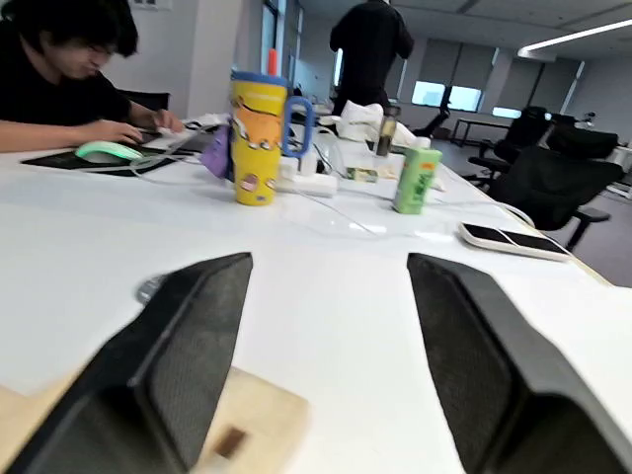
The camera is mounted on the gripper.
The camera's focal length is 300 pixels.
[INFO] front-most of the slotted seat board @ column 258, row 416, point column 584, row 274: The slotted seat board @ column 258, row 416
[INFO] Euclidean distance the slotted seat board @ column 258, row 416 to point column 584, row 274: 45.7 centimetres
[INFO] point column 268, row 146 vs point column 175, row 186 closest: Point column 268, row 146
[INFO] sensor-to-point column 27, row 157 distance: 61.4 centimetres
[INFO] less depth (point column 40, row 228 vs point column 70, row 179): Point column 40, row 228
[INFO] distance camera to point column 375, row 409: 19.8 centimetres
